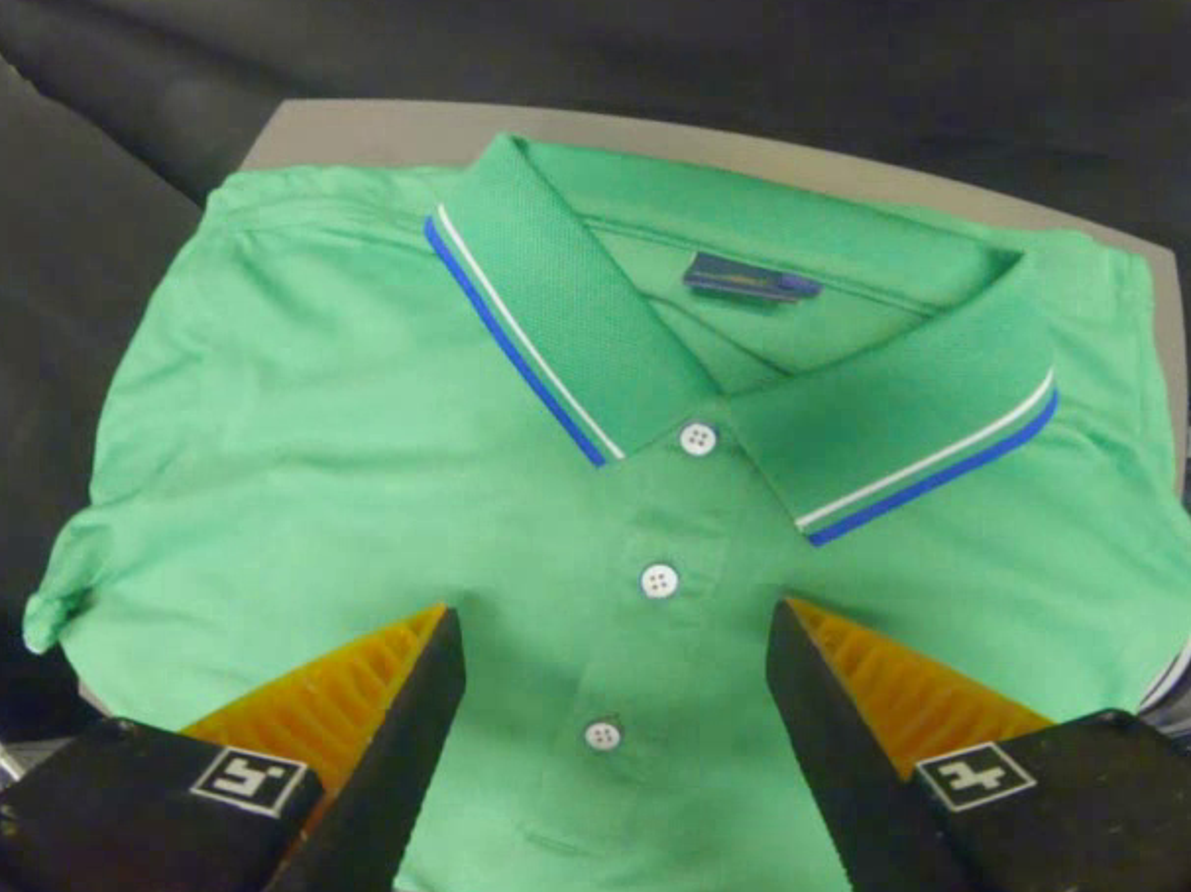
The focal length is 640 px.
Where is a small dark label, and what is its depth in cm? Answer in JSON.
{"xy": [749, 281], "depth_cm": 14.5}
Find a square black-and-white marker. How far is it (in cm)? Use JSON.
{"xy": [250, 780], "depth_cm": 5.4}
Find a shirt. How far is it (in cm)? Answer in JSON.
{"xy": [449, 521], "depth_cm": 14.1}
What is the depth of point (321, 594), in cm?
13.4
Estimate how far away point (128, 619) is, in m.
0.131
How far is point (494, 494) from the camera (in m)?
0.143
